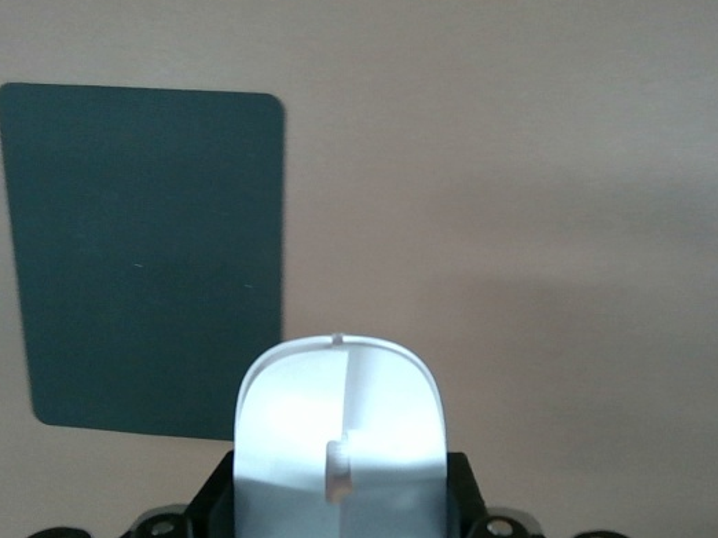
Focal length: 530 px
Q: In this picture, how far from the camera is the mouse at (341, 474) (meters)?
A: 0.131
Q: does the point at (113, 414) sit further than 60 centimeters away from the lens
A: no
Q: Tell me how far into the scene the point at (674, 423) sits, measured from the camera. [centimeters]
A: 30.7
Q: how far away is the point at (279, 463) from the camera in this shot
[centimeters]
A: 13.1
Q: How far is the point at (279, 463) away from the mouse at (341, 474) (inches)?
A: 0.6
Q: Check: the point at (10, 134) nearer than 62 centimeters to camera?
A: yes
